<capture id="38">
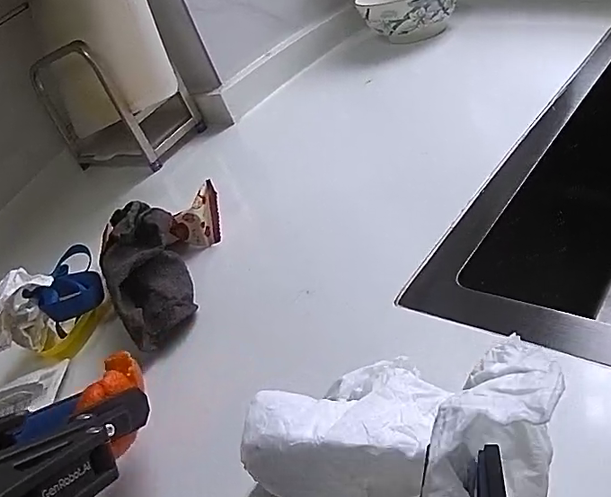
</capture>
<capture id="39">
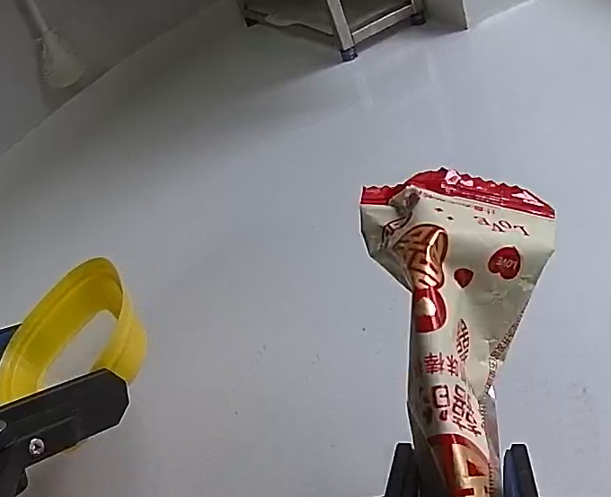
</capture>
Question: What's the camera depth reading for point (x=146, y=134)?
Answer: 47.7 cm

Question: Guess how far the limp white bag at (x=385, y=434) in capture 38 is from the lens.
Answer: 12.0 cm

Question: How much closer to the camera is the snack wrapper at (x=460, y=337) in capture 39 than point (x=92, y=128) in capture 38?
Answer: 54.1 cm

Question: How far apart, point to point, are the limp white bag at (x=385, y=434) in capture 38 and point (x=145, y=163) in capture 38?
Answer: 54.1 cm

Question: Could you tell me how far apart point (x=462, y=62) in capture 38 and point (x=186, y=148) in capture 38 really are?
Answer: 30.1 cm

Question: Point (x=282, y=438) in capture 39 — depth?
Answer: 21.5 cm

